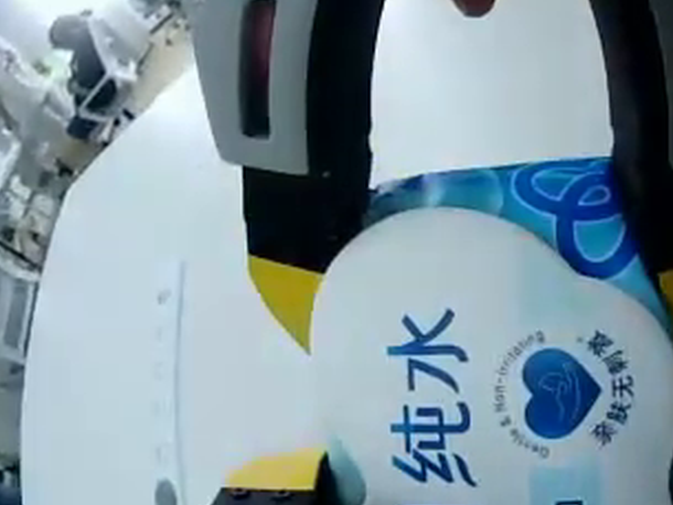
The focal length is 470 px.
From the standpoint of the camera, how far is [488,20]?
1.240 feet

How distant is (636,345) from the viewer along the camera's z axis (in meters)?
0.07

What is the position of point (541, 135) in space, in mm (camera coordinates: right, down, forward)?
(138, -82, 293)

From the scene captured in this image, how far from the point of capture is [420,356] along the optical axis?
0.09m

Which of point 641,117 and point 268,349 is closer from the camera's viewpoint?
point 641,117

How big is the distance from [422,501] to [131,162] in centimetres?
79.8

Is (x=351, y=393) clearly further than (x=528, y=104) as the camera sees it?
No

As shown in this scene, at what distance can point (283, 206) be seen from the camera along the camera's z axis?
0.10m

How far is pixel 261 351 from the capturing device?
368mm

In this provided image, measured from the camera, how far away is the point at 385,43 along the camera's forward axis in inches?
17.85

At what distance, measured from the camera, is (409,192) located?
0.10 meters

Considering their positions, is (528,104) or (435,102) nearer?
(528,104)

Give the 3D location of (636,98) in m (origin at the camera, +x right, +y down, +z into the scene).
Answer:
(0.050, -0.027, 0.065)

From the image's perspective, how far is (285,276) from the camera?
109mm

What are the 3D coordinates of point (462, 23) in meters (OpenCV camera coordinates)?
(0.108, -0.220, 0.398)

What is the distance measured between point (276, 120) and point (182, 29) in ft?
14.62

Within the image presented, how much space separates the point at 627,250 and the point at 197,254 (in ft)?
1.49

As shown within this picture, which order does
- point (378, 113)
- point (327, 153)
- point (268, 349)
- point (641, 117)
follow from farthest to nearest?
1. point (378, 113)
2. point (268, 349)
3. point (327, 153)
4. point (641, 117)

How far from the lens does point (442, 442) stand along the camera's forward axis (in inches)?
3.21

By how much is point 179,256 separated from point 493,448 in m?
0.48

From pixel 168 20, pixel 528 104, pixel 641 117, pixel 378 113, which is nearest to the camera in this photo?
pixel 641 117

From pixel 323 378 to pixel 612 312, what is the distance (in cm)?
6.0

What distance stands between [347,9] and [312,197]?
3.7 centimetres
